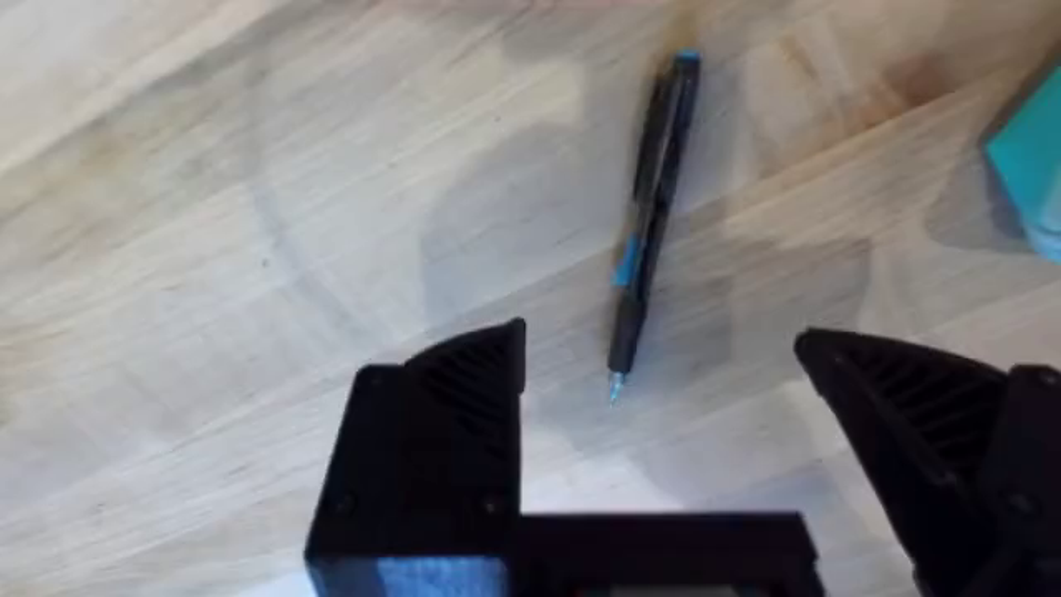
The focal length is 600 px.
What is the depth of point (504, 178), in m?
0.241
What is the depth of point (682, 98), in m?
0.219
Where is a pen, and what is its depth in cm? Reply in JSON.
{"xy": [672, 101], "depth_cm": 21.9}
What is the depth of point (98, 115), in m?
0.239
